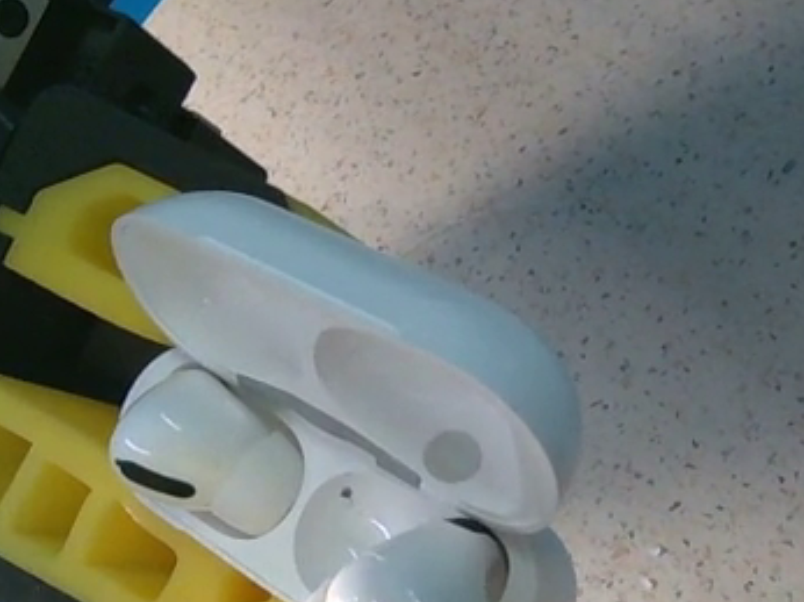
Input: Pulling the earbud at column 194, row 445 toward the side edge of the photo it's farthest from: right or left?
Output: Right
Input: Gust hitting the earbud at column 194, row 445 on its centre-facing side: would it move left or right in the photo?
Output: Left
